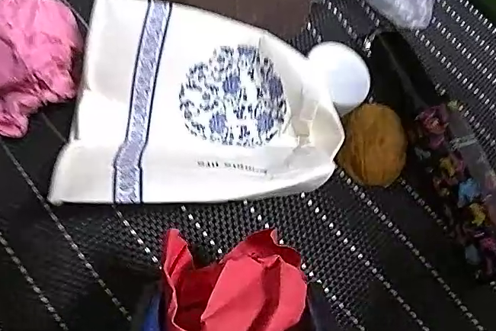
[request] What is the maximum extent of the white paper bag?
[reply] 95 millimetres.
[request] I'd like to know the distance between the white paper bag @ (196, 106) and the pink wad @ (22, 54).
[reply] 66 millimetres.
